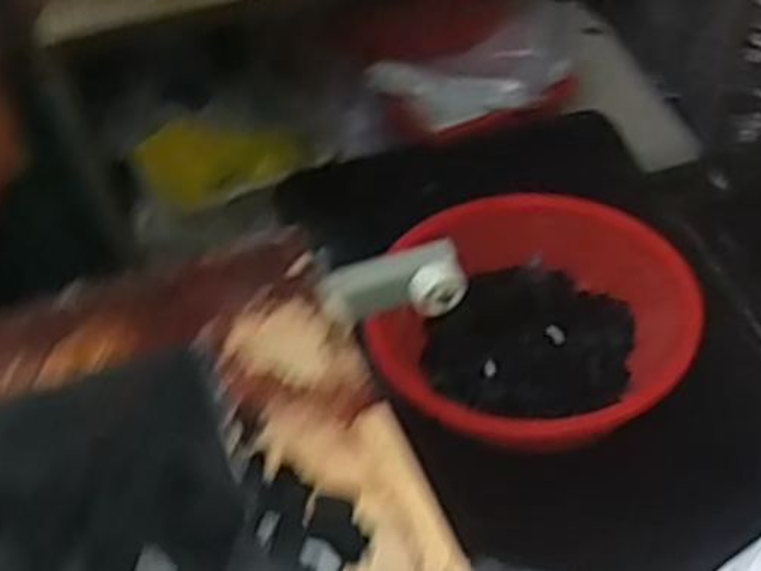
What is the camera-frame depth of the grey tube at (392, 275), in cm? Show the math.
Edges: (325, 310), (463, 271)
Physical span parallel to the image plane: about 12.3 cm
Apparent span = sqrt((463 - 325)^2 + (310 - 271)^2) = 143 px
Focal length: about 980 px
Depth = focal length * physical span / apparent span = 980 * 12.3 / 143 = 84.3 cm
